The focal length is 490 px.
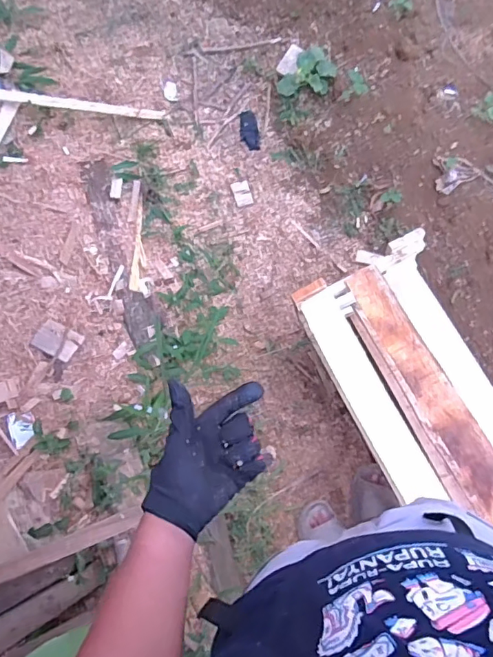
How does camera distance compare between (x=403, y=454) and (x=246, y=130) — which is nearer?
(x=403, y=454)

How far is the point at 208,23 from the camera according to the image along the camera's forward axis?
1733 mm

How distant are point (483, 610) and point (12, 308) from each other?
1.258 metres

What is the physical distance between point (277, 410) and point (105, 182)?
879 millimetres

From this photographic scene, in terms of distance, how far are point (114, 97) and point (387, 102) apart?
894 mm

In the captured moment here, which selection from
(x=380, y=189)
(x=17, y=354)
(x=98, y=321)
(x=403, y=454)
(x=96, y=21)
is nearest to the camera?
(x=403, y=454)

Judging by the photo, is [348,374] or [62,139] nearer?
[348,374]

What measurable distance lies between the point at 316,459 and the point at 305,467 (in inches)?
1.58

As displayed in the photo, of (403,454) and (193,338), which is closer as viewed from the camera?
(403,454)

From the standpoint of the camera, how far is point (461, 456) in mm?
1066

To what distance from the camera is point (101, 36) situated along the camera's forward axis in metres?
1.684

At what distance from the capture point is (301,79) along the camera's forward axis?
1589 mm

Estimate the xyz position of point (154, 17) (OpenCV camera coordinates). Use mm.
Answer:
(-326, -1103, 1733)

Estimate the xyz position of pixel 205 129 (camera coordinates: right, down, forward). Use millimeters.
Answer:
(-141, -684, 1681)

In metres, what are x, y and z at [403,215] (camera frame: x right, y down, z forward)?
(0.487, -0.350, 1.518)

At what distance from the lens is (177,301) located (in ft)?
4.831

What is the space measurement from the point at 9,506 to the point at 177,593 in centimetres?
81.5

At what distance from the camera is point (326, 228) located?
5.321ft

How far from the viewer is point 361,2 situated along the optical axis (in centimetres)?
162.5

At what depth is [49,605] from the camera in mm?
921

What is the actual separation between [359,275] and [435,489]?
0.520 meters

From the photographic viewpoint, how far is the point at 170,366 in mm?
1376

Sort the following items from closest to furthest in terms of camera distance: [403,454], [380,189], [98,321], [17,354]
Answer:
[403,454] < [17,354] < [98,321] < [380,189]
